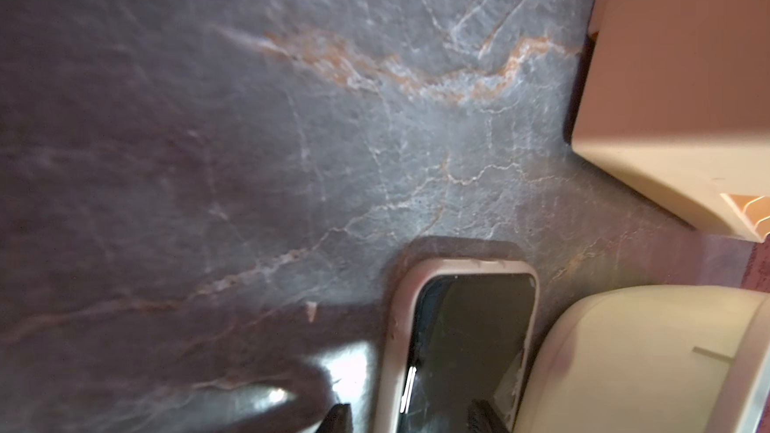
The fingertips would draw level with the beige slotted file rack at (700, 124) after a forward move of 4.7 cm.
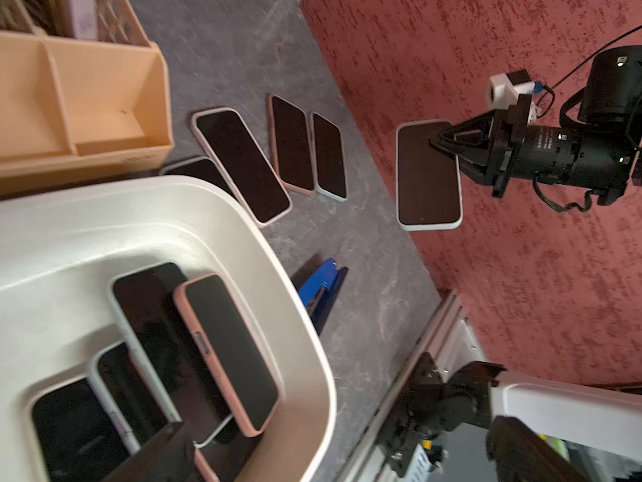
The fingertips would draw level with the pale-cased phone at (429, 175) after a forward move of 32.5 cm.
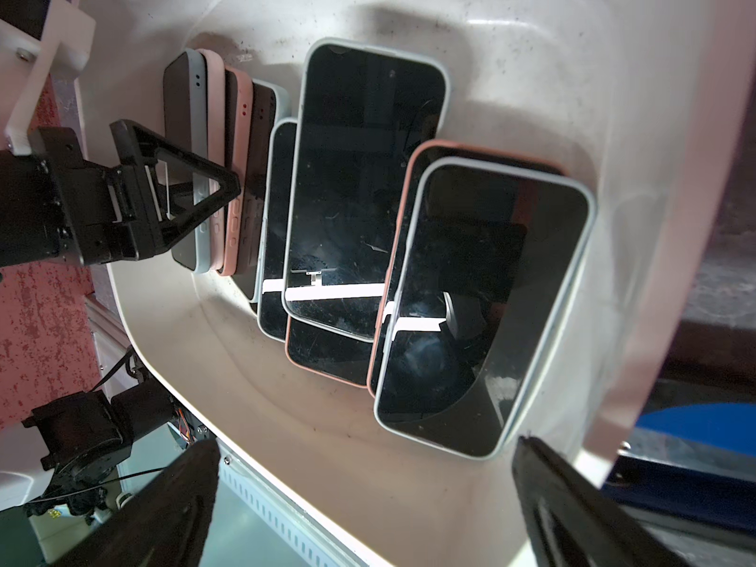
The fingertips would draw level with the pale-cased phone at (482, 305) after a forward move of 7.5 cm.
